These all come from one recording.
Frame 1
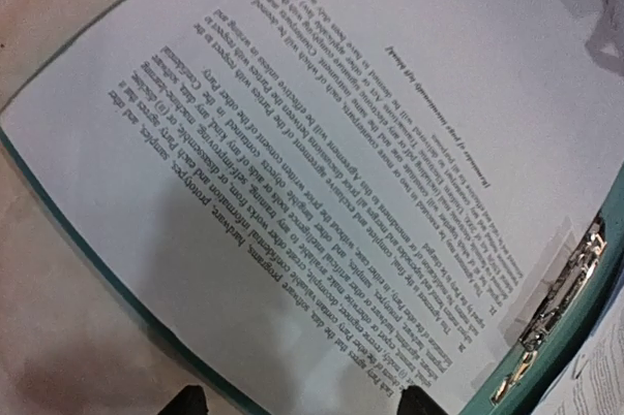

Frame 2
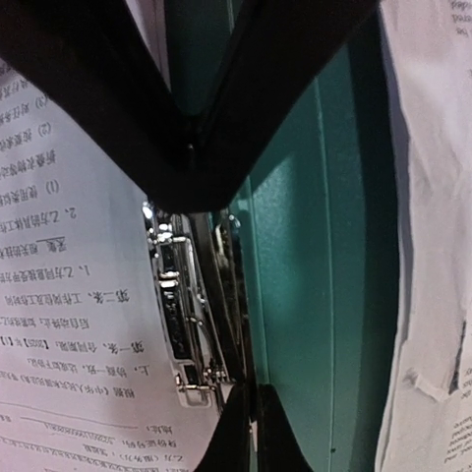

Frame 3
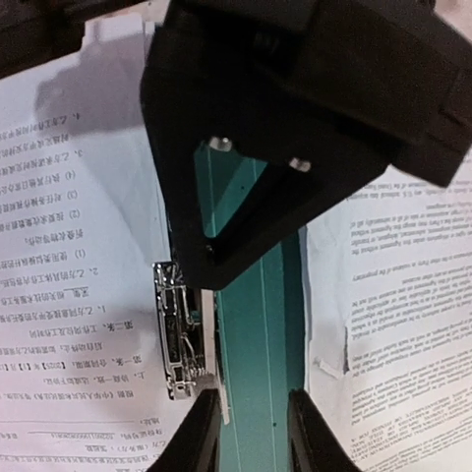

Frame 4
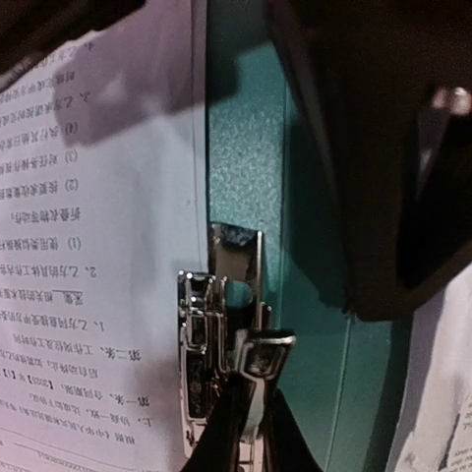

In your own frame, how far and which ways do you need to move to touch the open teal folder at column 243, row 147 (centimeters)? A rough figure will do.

Estimate: 0 centimeters left, 7 centimeters up and 4 centimeters forward.

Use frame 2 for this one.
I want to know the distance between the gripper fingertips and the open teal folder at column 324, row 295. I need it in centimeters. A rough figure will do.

My estimate: 4 centimeters.

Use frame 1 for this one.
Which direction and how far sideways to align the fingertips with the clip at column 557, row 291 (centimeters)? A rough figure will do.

About 12 centimeters right.

